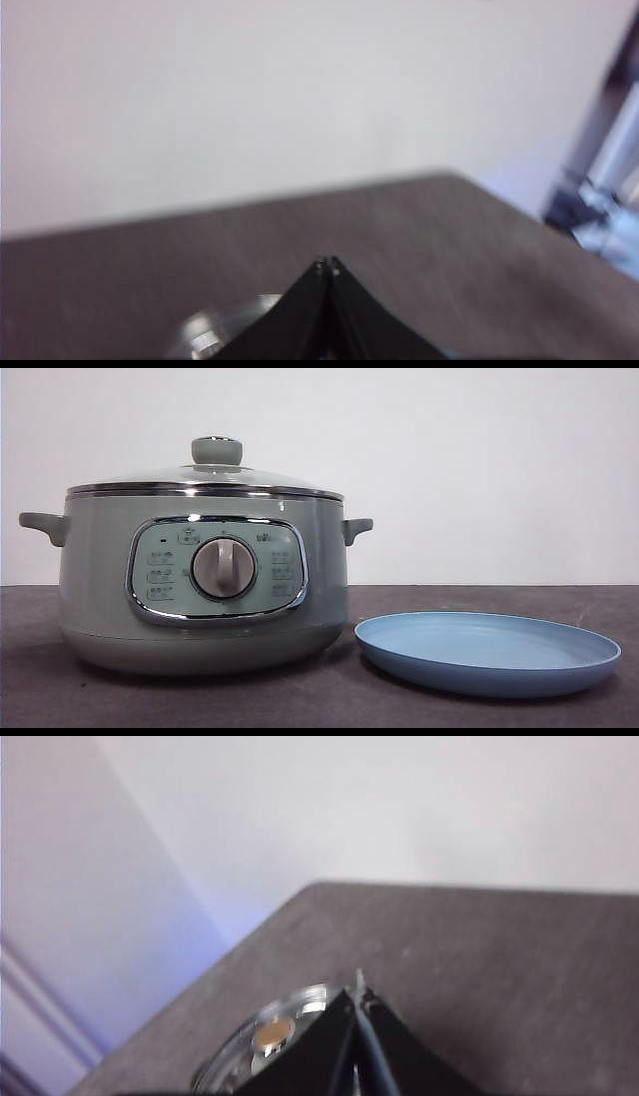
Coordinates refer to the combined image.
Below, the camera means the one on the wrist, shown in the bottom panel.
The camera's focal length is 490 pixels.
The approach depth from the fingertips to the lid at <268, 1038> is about 28.8 centimetres.
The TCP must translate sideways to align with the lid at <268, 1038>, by 8.8 centimetres left.
